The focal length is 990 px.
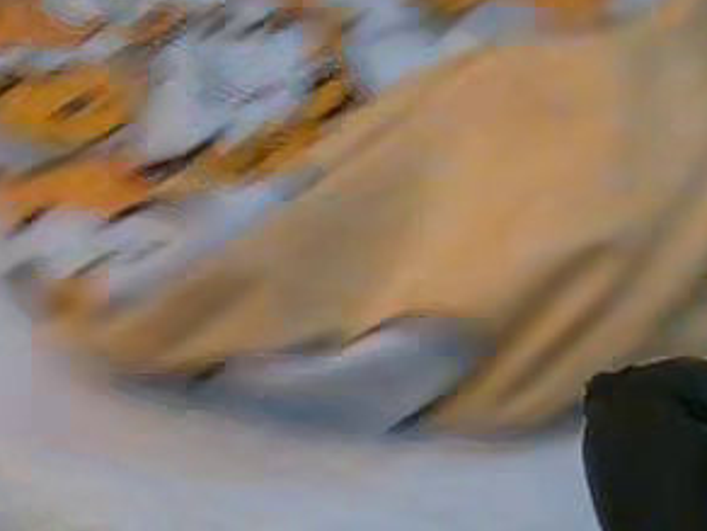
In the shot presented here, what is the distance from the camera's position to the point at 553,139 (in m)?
0.390

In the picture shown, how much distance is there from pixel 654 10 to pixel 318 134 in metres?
0.168

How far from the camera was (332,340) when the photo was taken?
351 mm

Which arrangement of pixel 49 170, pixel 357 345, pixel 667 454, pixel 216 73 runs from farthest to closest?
1. pixel 216 73
2. pixel 49 170
3. pixel 357 345
4. pixel 667 454

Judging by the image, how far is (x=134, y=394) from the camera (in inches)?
15.61

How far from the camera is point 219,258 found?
347 millimetres

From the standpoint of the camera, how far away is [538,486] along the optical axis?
359 mm

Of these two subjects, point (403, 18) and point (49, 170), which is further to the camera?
point (403, 18)

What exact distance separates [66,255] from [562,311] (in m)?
0.234

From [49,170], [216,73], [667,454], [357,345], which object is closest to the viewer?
[667,454]

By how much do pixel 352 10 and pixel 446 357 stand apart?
38.2cm

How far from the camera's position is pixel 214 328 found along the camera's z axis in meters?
0.352

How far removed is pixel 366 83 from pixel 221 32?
5.32 inches

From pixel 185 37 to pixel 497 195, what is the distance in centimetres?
34.5

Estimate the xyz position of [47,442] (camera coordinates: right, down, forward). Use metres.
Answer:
(-0.121, 0.070, 0.377)

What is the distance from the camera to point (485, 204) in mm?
379

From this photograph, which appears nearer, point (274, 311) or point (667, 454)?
point (667, 454)

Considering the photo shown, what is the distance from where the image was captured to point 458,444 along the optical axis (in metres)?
0.371

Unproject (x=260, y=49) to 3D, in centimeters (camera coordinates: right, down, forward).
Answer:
(-6.0, -13.6, 63.2)

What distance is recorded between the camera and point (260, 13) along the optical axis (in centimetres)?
68.9

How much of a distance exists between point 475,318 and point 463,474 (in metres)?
0.059

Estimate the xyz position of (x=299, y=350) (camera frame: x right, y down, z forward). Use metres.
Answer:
(-0.020, 0.030, 0.351)

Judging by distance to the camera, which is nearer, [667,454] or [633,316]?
[667,454]
